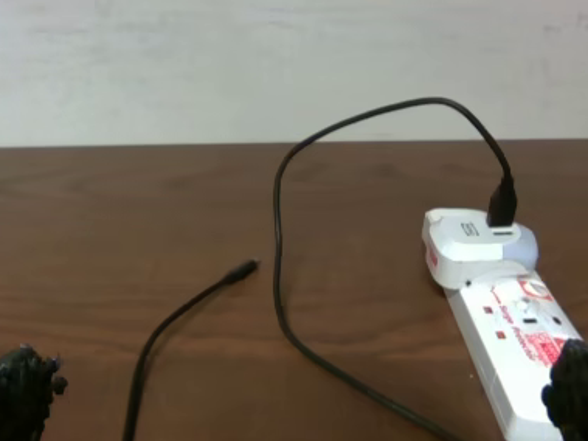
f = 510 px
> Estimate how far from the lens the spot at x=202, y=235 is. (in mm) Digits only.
452
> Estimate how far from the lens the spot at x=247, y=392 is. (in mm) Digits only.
306
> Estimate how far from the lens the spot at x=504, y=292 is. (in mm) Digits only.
334
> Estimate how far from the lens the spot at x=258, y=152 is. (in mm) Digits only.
594
